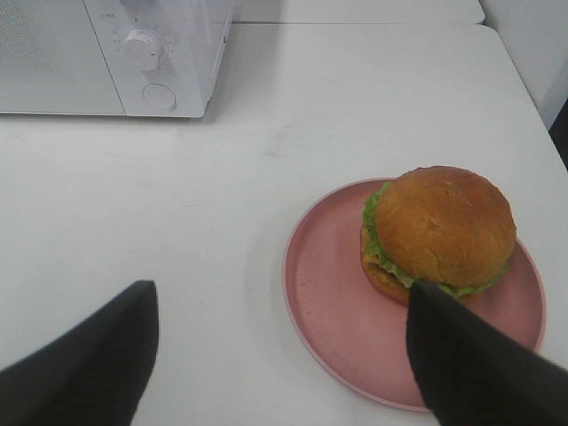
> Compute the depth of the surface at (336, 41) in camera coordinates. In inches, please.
25.8 inches
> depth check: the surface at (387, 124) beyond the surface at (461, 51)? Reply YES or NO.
NO
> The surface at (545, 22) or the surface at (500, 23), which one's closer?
the surface at (545, 22)
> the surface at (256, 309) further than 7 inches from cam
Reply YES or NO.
YES
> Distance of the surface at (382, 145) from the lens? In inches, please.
20.0 inches
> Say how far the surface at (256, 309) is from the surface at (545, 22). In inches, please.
19.3 inches
